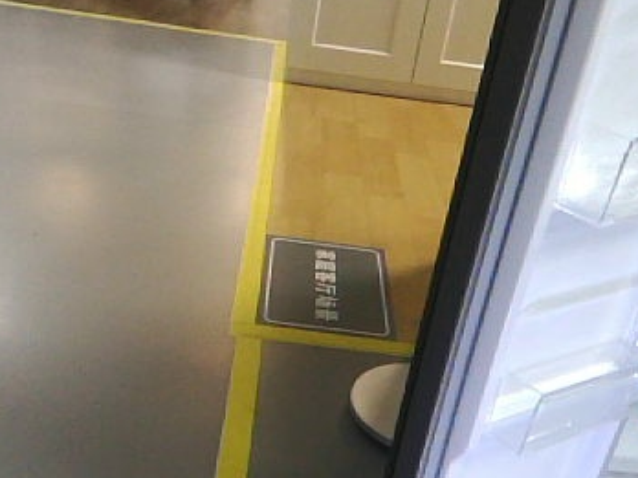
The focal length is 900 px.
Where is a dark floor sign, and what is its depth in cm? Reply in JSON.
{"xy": [329, 288], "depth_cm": 211.2}
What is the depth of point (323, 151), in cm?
289.5
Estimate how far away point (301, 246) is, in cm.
227.8
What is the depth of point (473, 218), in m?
0.877
